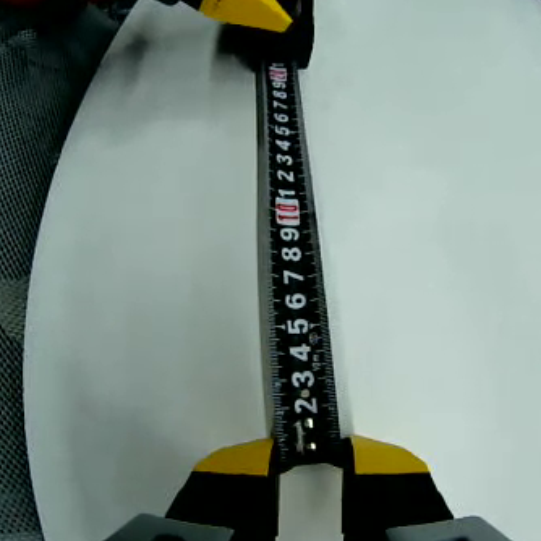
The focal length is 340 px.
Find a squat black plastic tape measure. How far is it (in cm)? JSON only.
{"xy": [305, 423], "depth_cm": 10.9}
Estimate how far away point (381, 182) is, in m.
0.166
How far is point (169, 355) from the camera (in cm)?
13.8
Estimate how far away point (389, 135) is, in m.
0.177
